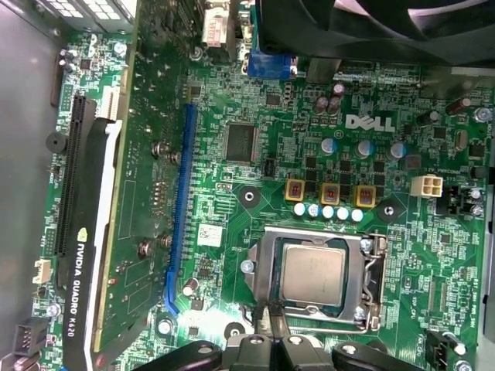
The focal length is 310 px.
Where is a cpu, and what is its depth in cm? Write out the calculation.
Pixel: (313, 274)
Endpoints: (281, 272), (343, 278)
Apparent size = sqrt((343 - 281)^2 + (278 - 272)^2) = 62 px
True size ≈ 3.2 cm
Depth = focal length * true size / apparent size = 310 * 3.2 / 62 = 16.0 cm
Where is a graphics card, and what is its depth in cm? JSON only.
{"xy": [86, 248], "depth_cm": 10.2}
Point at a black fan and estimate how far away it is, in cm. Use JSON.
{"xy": [371, 24], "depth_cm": 10.9}
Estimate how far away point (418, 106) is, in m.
0.164
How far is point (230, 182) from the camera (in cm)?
17.1
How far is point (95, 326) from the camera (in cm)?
10.1
